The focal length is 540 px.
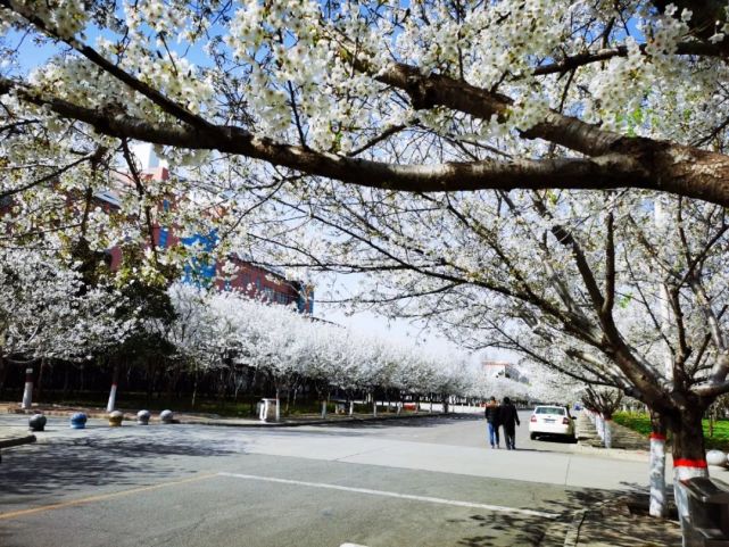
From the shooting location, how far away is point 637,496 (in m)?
10.4

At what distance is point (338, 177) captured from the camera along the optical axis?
3.65 m

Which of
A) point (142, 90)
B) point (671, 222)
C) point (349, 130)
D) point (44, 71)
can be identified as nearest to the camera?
point (142, 90)

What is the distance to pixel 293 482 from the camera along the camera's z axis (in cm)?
979

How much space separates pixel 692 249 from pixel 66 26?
385 inches

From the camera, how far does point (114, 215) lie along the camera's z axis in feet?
24.0

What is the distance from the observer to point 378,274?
9.47 m

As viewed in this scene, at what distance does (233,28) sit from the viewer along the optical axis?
12.0 feet

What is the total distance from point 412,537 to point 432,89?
5.31m

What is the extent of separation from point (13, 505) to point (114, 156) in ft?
15.5

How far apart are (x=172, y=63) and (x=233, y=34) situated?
1.87 feet

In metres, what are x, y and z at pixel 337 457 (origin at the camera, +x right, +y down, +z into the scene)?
(-0.70, 4.71, 13.88)

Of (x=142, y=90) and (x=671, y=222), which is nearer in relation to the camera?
(x=142, y=90)

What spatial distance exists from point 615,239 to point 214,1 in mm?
6766

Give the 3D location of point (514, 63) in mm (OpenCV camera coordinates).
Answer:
(1084, -1519, 3920)

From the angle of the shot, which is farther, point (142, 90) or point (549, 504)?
point (549, 504)

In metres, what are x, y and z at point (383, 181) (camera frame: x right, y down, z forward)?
(0.13, -0.62, 3.64)

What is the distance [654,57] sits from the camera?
3.71 meters

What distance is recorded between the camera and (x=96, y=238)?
7.45 meters

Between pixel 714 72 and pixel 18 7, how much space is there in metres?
5.34

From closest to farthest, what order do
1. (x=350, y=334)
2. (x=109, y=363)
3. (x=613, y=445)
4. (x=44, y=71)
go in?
(x=44, y=71) < (x=613, y=445) < (x=109, y=363) < (x=350, y=334)

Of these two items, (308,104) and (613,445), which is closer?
(308,104)

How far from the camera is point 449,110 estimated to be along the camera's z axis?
15.1 ft
